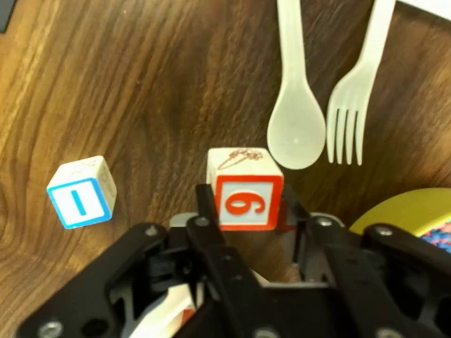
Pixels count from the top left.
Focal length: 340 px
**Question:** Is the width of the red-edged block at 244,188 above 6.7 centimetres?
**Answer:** no

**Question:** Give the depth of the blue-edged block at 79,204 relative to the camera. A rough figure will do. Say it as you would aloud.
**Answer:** twenty centimetres

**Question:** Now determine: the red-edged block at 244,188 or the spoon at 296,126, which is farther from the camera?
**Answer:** the spoon

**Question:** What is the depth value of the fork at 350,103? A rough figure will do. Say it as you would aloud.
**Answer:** twenty-one centimetres

